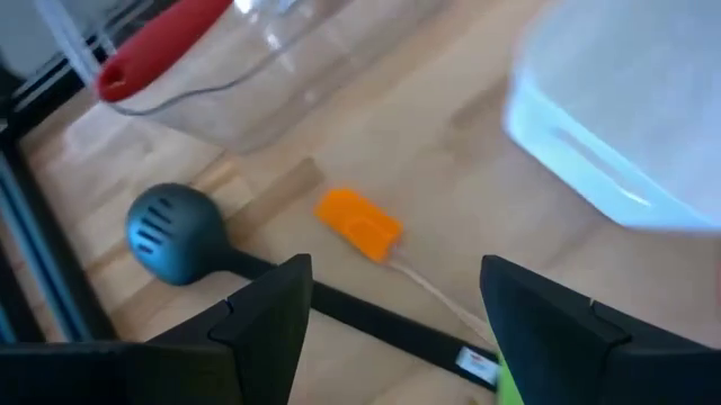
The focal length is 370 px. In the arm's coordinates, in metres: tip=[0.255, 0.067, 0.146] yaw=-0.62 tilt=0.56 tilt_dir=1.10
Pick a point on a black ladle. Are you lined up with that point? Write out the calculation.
Black ladle: pixel (178, 242)
Going straight down, the gripper lands at: (399, 277)
Gap right in the picture ≈ -0.152 m
Gap up in the picture ≈ 0.023 m
Picture right, in the arm's axes = (cos(yaw), sin(yaw)) = (cos(-0.62), sin(-0.62)) = (0.814, -0.581)
Picture up, in the arm's axes = (-sin(yaw), cos(yaw)) = (0.581, 0.814)
Move = gap right × picture right + gap up × picture up = -0.152 × (0.814, -0.581) + 0.023 × (0.581, 0.814) = (-0.110, 0.107) m
Target = tip + move = (0.255, 0.067) + (-0.110, 0.107) = (0.145, 0.174) m
Distance to move = √((-0.110)² + 0.107²) = 0.153 m
Lined up (within 0.02 m)? 0.153 ≥ 0.02, so no
